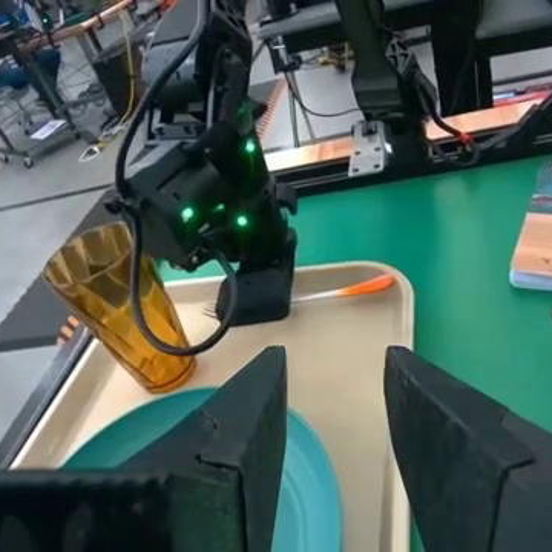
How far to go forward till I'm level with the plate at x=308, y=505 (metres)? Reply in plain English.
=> Along the gripper's pointing direction, the plate at x=308, y=505 lies ahead of the fingertips by 0.184 metres.
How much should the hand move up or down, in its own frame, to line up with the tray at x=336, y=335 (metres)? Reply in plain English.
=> For the arm to point straight at the tray at x=336, y=335, its up/down shift in the end effector's frame is 0.166 metres down.
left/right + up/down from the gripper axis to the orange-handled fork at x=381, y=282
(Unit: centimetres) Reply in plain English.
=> In the tool frame, pointing the fingers straight at the orange-handled fork at x=381, y=282 calls for a shift of 8.3 centimetres right and 12.4 centimetres down.
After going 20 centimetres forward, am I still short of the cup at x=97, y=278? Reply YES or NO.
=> YES
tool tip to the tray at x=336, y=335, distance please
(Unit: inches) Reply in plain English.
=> From the fingertips, the distance to the tray at x=336, y=335 comes to 15.6 inches.
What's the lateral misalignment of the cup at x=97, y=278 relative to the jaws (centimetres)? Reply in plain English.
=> The lateral move that lines the hand up with the cup at x=97, y=278 is 17.5 centimetres left.
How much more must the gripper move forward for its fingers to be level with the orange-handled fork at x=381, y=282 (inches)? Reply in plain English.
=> The orange-handled fork at x=381, y=282 lies ahead of the gripper tips, along the gripper axis, by 15.5 inches.
